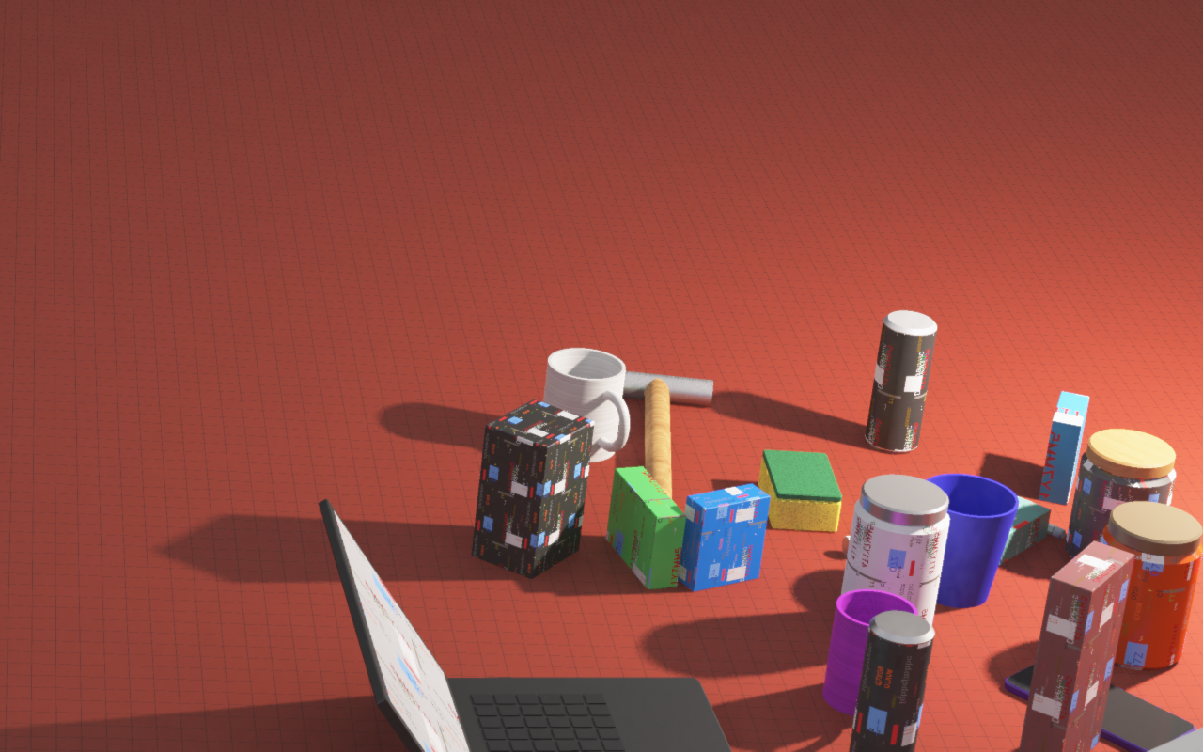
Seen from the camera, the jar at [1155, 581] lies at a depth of 10.0 feet.
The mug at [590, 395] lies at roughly 11.0 feet from the camera.
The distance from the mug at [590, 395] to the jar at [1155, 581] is 1.9 feet.
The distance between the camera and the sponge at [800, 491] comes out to 10.7 feet.
